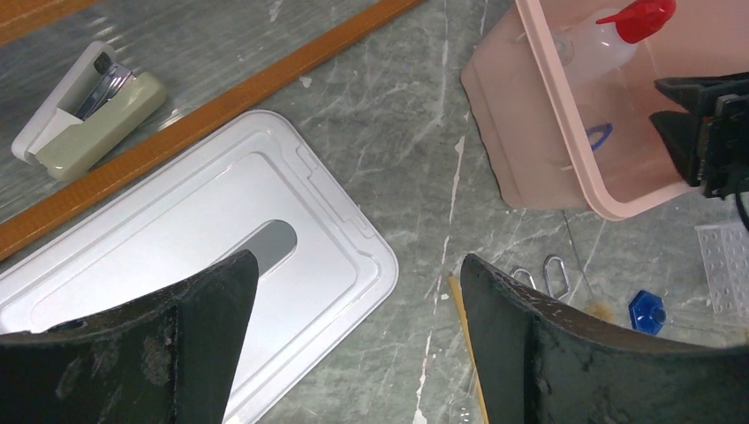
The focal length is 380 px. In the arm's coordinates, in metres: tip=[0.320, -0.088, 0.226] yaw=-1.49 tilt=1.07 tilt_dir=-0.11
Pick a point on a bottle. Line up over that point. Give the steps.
Bottle: at (596, 46)
Where the gripper would land: (294, 267)
Error right in the image ≈ 0.268 m
Error up in the image ≈ 0.213 m
Image right, in the arm's axes = (cos(yaw), sin(yaw)) = (cos(-1.49), sin(-1.49)) = (0.081, -0.997)
Image up, in the arm's axes = (-sin(yaw), cos(yaw)) = (0.997, 0.081)
Move = error right × image right + error up × image up = 0.268 × (0.081, -0.997) + 0.213 × (0.997, 0.081) = (0.234, -0.250) m
New position = tip + move = (0.320, -0.088) + (0.234, -0.250) = (0.554, -0.338) m
Length of the move = √(0.234² + (-0.250)²) = 0.342 m
Lined up already (within 0.02 m)? 0.342 ≥ 0.02, so no
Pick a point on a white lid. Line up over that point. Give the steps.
White lid: at (251, 180)
Where the gripper would land: (294, 267)
Error right in the image ≈ -0.041 m
Error up in the image ≈ 0.075 m
Image right, in the arm's axes = (cos(yaw), sin(yaw)) = (cos(-1.49), sin(-1.49)) = (0.081, -0.997)
Image up, in the arm's axes = (-sin(yaw), cos(yaw)) = (0.997, 0.081)
Move = error right × image right + error up × image up = -0.041 × (0.081, -0.997) + 0.075 × (0.997, 0.081) = (0.071, 0.047) m
New position = tip + move = (0.320, -0.088) + (0.071, 0.047) = (0.391, -0.041) m
Length of the move = √(0.071² + 0.047²) = 0.085 m
Lined up already (within 0.02 m)? 0.085 ≥ 0.02, so no
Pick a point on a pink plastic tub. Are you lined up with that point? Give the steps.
Pink plastic tub: at (516, 86)
Where the gripper would land: (294, 267)
Error right in the image ≈ 0.176 m
Error up in the image ≈ 0.159 m
Image right, in the arm's axes = (cos(yaw), sin(yaw)) = (cos(-1.49), sin(-1.49)) = (0.081, -0.997)
Image up, in the arm's axes = (-sin(yaw), cos(yaw)) = (0.997, 0.081)
Move = error right × image right + error up × image up = 0.176 × (0.081, -0.997) + 0.159 × (0.997, 0.081) = (0.173, -0.163) m
New position = tip + move = (0.320, -0.088) + (0.173, -0.163) = (0.493, -0.251) m
Length of the move = √(0.173² + (-0.163)²) = 0.238 m
Lined up (within 0.02 m)? 0.238 ≥ 0.02, so no
